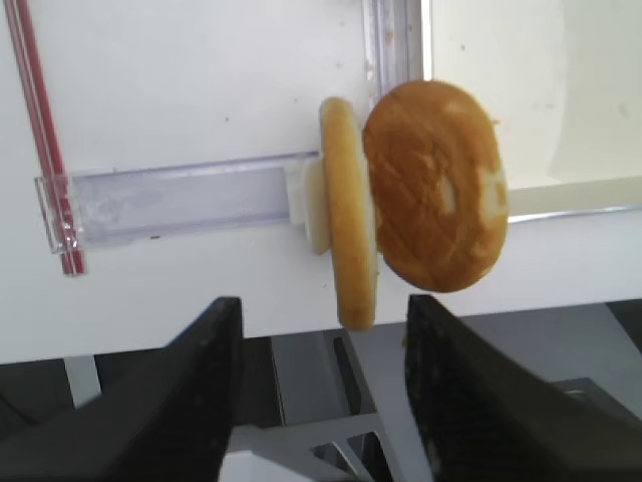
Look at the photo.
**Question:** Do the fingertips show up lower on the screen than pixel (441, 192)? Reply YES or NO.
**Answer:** YES.

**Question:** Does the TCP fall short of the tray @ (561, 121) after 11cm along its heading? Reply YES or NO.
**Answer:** YES

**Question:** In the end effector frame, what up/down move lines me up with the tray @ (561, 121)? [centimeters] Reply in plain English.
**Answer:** Offset is 2.3cm up.

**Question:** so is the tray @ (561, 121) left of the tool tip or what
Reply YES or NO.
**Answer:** NO

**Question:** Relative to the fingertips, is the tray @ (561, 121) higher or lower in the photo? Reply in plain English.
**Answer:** The tray @ (561, 121) is higher in the photo.

